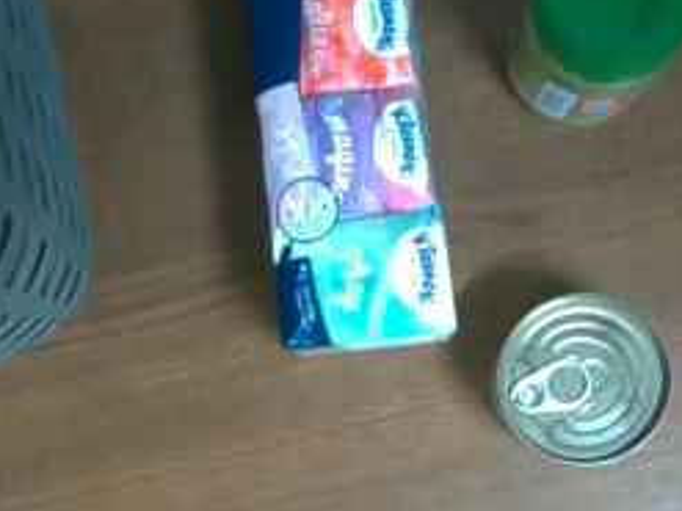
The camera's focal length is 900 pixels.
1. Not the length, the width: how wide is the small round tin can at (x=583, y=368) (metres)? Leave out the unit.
0.076
